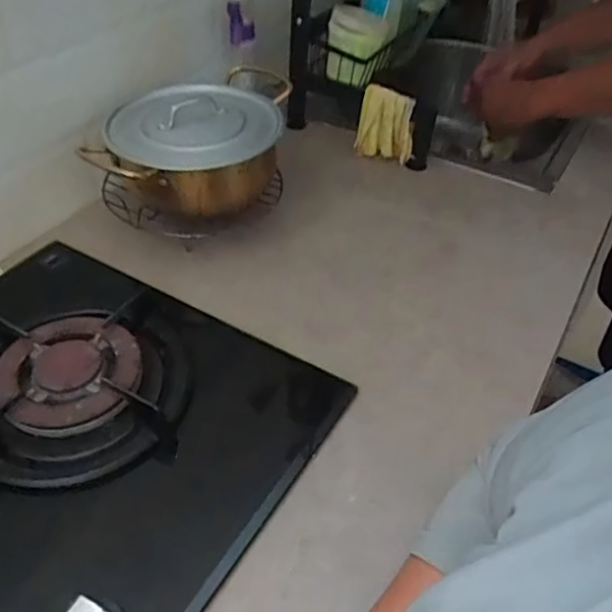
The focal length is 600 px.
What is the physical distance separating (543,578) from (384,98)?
698 mm

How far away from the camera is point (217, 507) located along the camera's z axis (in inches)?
22.37

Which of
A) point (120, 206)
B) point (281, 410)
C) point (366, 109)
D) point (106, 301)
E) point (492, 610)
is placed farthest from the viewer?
point (366, 109)

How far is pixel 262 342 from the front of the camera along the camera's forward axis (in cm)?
61.9

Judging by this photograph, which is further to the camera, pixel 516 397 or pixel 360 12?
pixel 360 12

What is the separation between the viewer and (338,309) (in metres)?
0.678

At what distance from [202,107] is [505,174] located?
439 millimetres

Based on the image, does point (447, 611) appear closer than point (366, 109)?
Yes

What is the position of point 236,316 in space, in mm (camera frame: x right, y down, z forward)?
(-74, 11, 644)

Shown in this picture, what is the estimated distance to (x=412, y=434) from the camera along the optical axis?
0.549 metres

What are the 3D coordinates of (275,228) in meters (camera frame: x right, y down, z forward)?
(-0.038, -0.096, 0.745)

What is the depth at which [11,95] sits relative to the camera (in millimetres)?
623

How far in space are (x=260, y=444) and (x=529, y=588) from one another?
13.10 inches

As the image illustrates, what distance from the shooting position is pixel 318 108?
36.99 inches

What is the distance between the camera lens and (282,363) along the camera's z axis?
602mm

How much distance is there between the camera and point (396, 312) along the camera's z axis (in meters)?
0.682

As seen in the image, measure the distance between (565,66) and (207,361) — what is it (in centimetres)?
89.6

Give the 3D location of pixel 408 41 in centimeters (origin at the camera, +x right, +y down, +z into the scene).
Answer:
(18.4, -47.2, 107.5)

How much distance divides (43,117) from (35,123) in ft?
0.035

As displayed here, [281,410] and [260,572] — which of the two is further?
[281,410]

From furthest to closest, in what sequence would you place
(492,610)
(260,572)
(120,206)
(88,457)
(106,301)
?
(120,206), (106,301), (88,457), (260,572), (492,610)

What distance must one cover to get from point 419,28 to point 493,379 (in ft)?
2.455

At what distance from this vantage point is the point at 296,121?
949 mm
